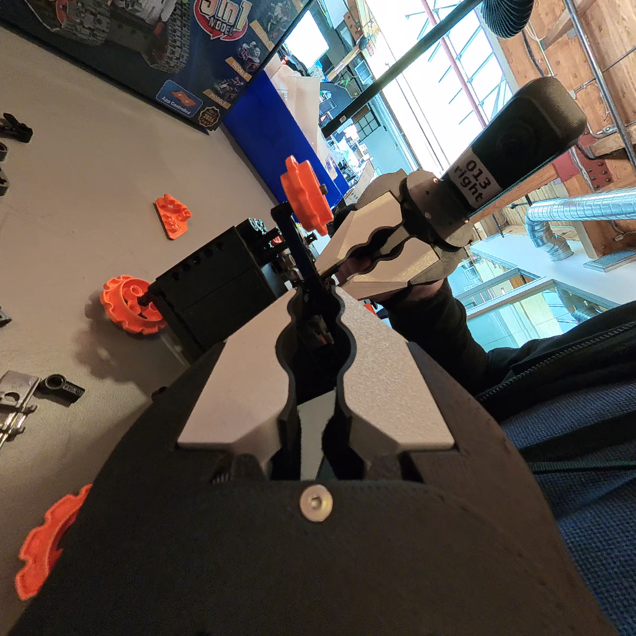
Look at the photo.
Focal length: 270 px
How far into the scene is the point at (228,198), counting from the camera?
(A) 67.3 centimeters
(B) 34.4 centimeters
B
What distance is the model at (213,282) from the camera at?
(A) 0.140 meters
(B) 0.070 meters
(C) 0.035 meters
A
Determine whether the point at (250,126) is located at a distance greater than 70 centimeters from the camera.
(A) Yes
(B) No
B
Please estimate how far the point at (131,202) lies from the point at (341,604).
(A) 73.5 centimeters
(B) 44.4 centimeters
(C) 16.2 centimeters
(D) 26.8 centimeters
D
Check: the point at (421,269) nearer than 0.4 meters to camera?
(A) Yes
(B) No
A
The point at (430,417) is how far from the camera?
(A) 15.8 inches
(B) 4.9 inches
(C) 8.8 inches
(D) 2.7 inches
D
